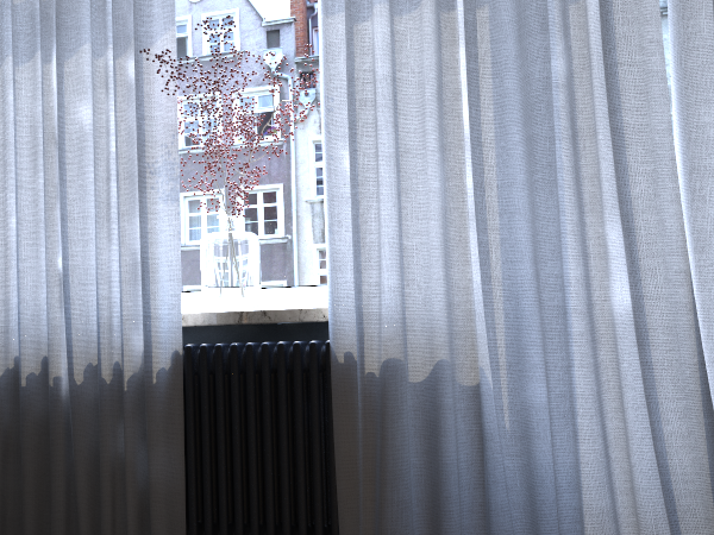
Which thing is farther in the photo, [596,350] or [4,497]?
[4,497]

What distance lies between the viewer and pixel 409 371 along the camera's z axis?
2.71 meters

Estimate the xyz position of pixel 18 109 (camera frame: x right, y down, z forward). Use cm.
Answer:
(-100, -47, 306)

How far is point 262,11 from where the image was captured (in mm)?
3335

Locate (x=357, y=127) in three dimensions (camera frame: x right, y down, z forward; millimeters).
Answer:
(0, -366, 2779)

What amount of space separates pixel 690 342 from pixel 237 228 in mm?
1320

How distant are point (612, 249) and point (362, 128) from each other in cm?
70

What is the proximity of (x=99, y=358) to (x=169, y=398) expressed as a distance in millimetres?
234

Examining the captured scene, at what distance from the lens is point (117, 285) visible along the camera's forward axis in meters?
2.98

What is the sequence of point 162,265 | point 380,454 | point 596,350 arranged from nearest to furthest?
point 596,350 < point 380,454 < point 162,265

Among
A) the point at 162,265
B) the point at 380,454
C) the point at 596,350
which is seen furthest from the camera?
the point at 162,265

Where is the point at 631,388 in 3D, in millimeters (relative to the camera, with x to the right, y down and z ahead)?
(658, 292, 2599)

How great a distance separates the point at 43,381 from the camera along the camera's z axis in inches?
120

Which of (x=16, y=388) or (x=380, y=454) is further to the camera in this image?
(x=16, y=388)

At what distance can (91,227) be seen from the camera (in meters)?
3.03

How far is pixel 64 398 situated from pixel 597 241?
154 centimetres

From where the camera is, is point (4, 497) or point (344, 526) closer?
point (344, 526)

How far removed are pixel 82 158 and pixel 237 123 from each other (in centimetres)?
46

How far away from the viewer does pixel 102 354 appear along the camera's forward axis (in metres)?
2.94

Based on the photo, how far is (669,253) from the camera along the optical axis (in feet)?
8.44

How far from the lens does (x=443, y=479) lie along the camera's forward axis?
8.90 ft

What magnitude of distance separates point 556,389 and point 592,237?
0.38 metres

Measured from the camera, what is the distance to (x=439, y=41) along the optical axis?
9.00 feet
